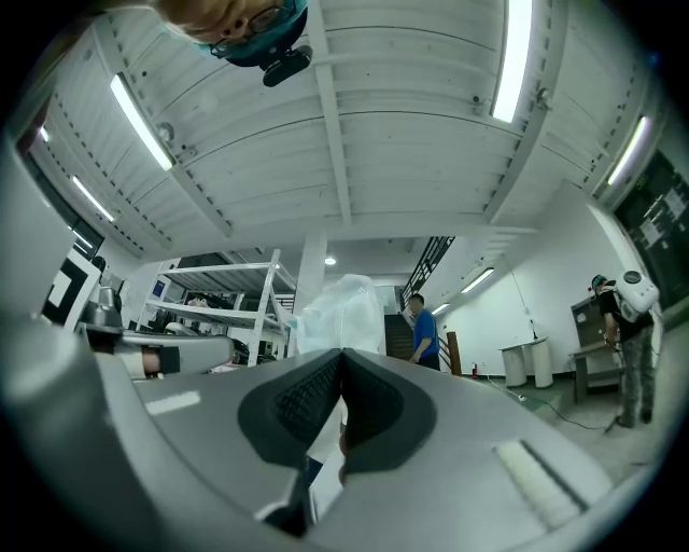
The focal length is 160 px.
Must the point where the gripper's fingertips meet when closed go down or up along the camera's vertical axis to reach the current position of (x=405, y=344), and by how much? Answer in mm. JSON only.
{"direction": "down", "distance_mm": 2085}

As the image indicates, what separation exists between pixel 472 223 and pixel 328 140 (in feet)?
6.71

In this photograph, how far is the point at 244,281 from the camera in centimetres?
157.0

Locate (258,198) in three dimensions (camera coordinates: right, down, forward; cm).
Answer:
(-110.3, -92.4, 184.5)

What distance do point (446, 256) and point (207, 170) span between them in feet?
13.65

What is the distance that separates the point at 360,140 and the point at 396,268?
6372mm

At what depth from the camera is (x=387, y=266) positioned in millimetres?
7284

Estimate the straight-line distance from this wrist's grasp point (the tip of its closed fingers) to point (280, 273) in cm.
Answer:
145.4

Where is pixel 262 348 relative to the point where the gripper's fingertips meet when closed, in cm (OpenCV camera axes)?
(-260.0, 237.5, 441.3)

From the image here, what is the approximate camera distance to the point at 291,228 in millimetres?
2152

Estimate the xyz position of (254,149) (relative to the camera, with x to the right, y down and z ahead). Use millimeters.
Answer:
(-913, -1228, 1293)

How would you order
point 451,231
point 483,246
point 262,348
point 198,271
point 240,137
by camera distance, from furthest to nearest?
point 262,348, point 483,246, point 451,231, point 198,271, point 240,137

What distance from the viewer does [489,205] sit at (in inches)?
67.55

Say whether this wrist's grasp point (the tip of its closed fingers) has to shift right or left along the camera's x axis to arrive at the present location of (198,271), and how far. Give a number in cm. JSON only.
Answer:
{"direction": "left", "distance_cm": 151.5}

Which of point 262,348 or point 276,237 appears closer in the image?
point 276,237

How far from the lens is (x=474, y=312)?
3.57 metres

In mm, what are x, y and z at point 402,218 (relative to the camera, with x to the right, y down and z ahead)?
(741, -692, 2015)

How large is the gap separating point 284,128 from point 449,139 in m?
1.56

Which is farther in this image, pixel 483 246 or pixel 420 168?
pixel 483 246

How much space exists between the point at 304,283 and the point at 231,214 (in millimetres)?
1601

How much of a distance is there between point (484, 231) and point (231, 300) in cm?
749.1

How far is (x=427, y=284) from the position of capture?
4.13m

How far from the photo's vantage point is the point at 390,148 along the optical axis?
1.33 metres

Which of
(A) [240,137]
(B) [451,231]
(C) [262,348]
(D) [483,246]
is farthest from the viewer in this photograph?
(C) [262,348]

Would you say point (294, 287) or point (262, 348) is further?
point (262, 348)

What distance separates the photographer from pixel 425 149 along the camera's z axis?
1.29 m

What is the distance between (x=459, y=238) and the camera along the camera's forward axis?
2511 millimetres
